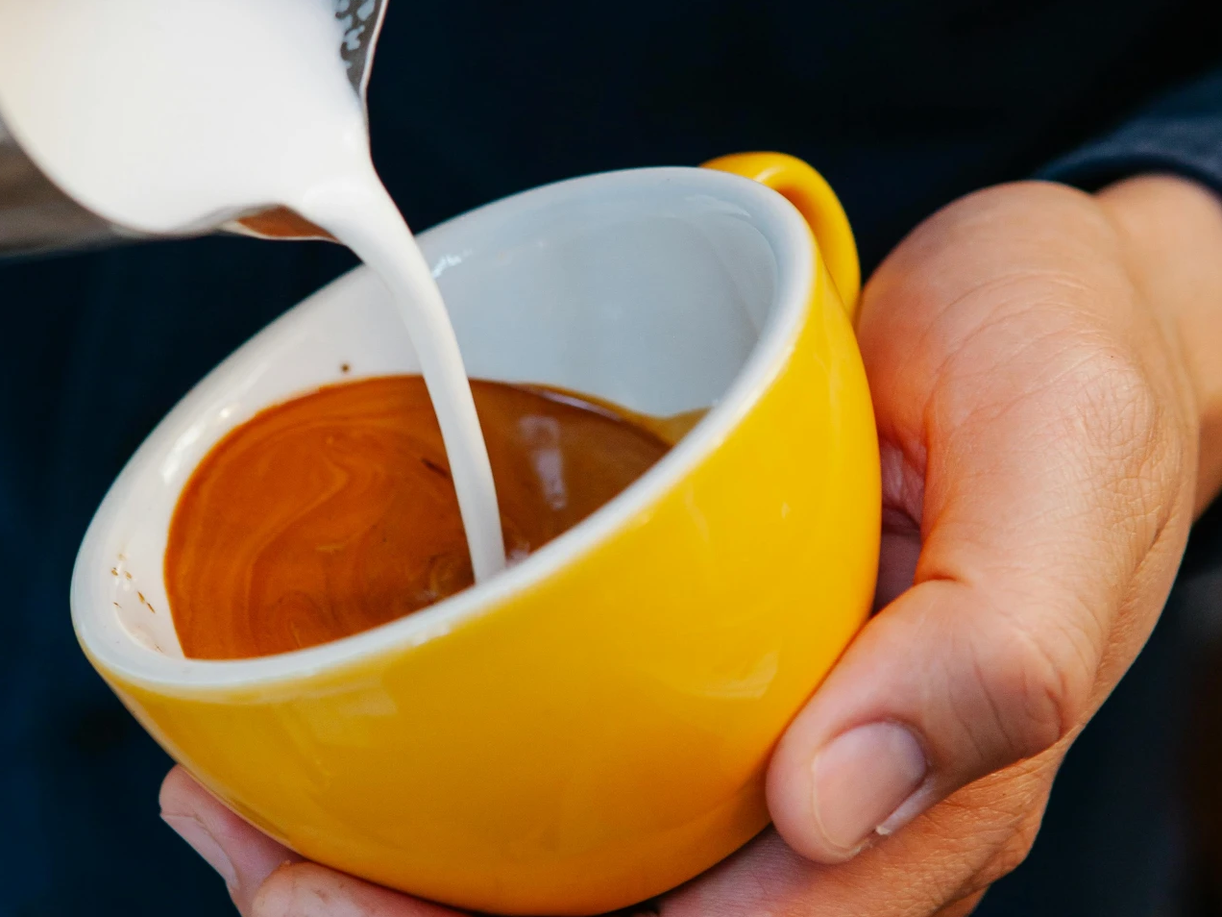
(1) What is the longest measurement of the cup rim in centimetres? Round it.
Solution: 10 cm
